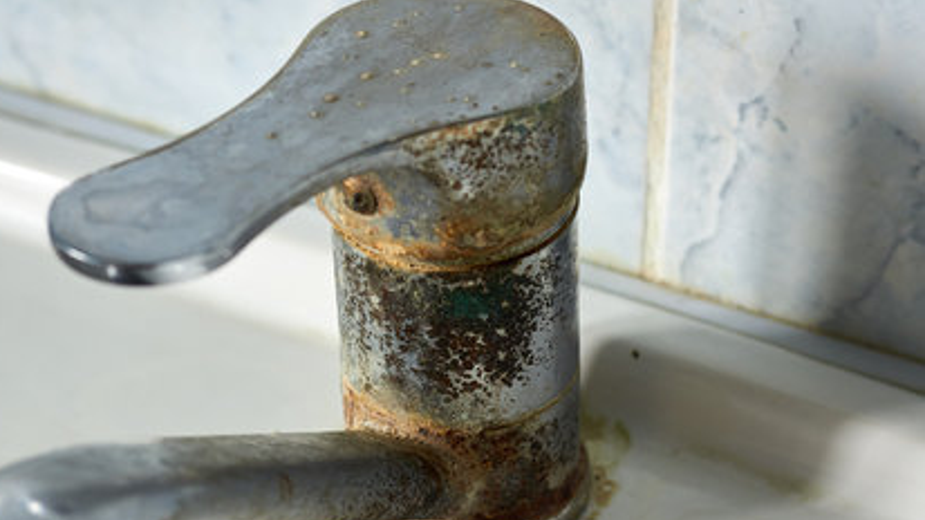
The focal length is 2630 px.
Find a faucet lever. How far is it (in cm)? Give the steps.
Position in the image: (350, 135)
Endpoints: (54, 234), (578, 63)
Size in the image = sqrt((578 - 54)^2 + (234 - 63)^2) = 551 px
Physical size: about 10.7 cm
Depth = focal length * physical size / size in the image = 2630 * 10.7 / 551 = 51.1 cm
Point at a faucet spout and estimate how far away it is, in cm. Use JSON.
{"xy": [124, 509], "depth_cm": 47.9}
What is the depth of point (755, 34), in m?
0.58
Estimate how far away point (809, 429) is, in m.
0.60
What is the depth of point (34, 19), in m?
0.71
